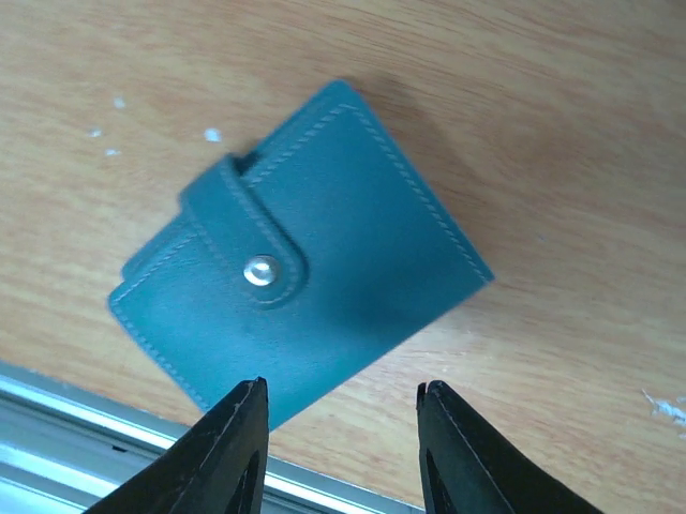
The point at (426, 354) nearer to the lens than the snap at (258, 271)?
No
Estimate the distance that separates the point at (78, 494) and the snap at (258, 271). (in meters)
I'd say 0.144 m.
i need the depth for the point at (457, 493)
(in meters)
Somewhere near 0.071 m.
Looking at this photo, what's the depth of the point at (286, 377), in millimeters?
Estimated at 137 mm.
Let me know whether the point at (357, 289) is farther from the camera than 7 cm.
Yes
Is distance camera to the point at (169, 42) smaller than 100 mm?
No
